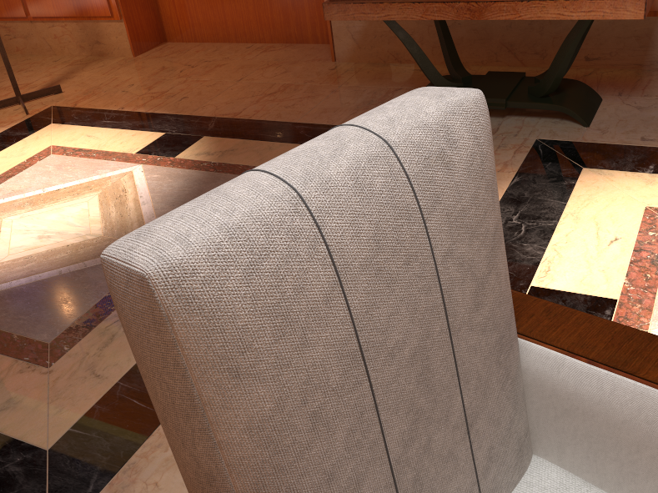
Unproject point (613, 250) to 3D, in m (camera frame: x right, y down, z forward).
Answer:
(0.88, 0.01, 2.30)

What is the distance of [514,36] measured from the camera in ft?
12.3

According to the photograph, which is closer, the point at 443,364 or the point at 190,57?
the point at 443,364

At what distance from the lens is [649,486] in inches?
41.7

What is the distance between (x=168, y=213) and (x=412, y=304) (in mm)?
310

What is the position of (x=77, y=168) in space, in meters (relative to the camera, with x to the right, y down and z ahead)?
(-1.18, -0.37, 3.44)

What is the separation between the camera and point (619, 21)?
3.50 metres

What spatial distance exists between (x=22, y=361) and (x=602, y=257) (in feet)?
5.86

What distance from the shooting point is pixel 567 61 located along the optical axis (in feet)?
9.75

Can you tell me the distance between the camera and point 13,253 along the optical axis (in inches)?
110

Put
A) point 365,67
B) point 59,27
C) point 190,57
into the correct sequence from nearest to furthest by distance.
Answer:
1. point 365,67
2. point 190,57
3. point 59,27

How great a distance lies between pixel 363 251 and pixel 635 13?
7.20ft

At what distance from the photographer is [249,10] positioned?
4.76 m

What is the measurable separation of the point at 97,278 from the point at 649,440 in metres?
1.99

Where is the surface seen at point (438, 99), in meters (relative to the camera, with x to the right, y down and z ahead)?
(0.14, -0.19, 0.95)

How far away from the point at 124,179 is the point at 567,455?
2.53 m

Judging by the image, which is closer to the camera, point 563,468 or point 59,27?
point 563,468

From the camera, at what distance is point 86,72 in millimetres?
4803

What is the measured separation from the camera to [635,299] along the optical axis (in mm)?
2088

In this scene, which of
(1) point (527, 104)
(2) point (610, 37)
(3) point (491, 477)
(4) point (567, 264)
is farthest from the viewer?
(2) point (610, 37)

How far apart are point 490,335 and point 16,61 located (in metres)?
5.17

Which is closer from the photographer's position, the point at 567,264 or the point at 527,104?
the point at 567,264

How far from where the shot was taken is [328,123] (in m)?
3.50
